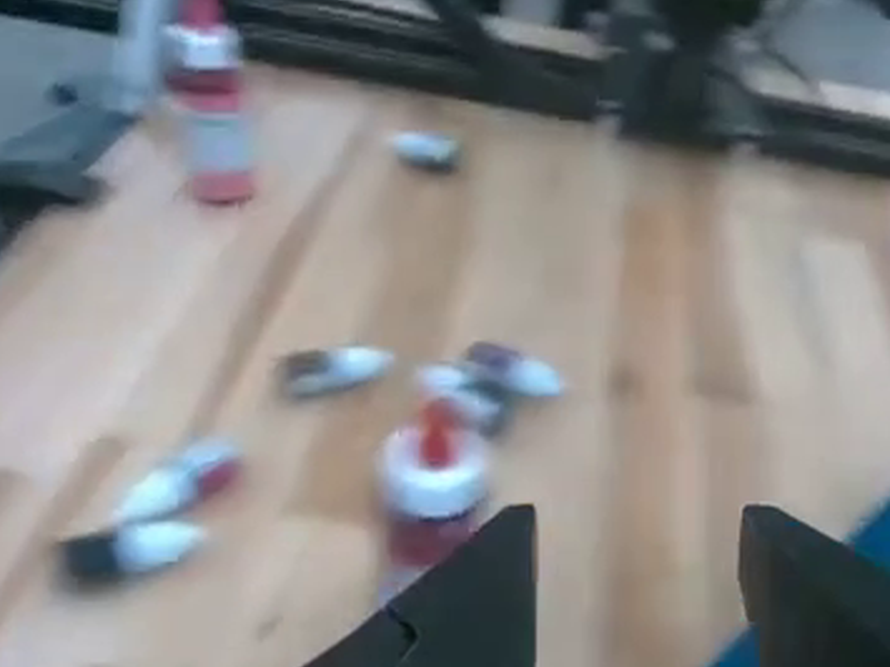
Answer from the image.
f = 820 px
In this image, the red-capped food coloring bottle at column 204, row 41 sits on the gripper's left.
Only counting the approach direction, the red-capped food coloring bottle at column 204, row 41 is forward of the fingertip plane by 14 inches.
Viewed through the wrist-mounted camera, the red-capped food coloring bottle at column 204, row 41 is displaced vertically from the gripper's boresight by 3 inches up.
